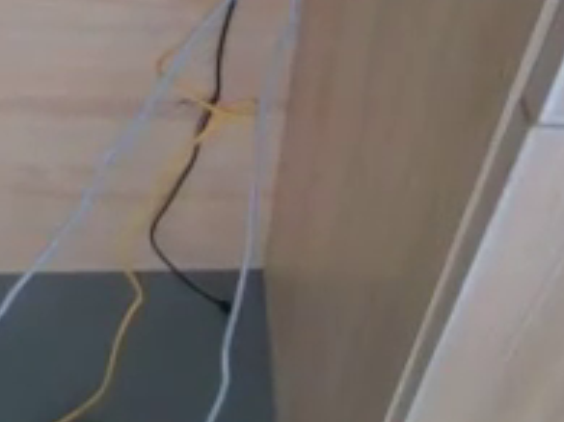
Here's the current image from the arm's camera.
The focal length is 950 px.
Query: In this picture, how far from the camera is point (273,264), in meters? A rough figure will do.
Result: around 1.15 meters
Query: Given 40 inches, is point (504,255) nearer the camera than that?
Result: yes
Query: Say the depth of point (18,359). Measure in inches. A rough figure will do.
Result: around 47 inches
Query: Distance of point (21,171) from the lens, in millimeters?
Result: around 1115 millimeters
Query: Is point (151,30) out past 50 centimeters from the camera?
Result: yes
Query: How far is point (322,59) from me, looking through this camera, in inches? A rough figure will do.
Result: around 32 inches
